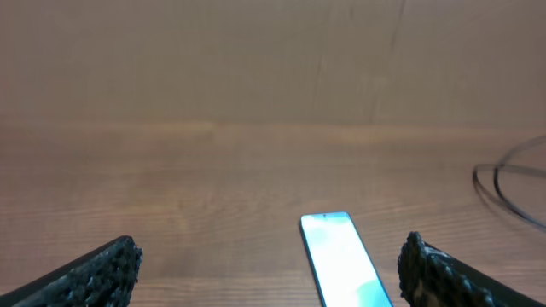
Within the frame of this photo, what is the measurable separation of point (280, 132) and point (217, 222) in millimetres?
269

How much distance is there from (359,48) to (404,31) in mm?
93

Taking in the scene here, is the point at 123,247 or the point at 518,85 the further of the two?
the point at 518,85

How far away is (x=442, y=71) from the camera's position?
606mm

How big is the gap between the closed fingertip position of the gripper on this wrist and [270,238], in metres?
0.29

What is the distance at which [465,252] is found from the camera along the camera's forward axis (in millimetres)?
376

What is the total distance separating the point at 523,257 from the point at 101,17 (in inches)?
30.14

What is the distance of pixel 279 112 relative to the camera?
0.63m

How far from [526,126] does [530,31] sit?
253 millimetres

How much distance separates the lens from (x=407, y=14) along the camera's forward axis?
533mm

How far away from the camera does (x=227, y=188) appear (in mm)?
451

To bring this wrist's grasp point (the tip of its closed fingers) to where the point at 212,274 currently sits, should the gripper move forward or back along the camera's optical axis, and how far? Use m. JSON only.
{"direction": "forward", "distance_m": 0.234}

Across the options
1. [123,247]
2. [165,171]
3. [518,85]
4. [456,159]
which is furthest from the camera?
[518,85]

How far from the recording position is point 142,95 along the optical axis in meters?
0.58

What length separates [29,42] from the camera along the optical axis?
0.51 m

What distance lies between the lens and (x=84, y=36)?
50.8 centimetres

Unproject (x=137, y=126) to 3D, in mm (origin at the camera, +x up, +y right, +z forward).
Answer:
(58, -289, 586)

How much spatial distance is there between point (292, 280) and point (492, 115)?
677mm

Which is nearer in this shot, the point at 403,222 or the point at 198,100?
the point at 403,222

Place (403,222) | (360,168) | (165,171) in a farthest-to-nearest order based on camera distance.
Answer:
(360,168)
(165,171)
(403,222)

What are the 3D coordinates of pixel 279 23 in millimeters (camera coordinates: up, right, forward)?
(248, 11, 524)

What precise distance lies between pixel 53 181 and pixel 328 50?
1.776 ft

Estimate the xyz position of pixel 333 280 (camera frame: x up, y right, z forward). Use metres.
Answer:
(-0.149, 0.069, 0.323)

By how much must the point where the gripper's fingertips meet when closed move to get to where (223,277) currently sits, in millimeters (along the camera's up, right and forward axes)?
(-112, -58, 231)

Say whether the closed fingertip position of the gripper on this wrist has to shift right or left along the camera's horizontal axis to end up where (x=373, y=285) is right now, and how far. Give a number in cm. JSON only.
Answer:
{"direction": "right", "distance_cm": 11.7}

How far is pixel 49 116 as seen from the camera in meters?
0.59
